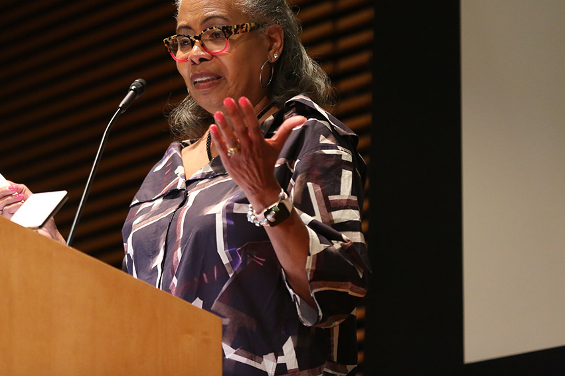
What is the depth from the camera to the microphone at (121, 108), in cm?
427.7
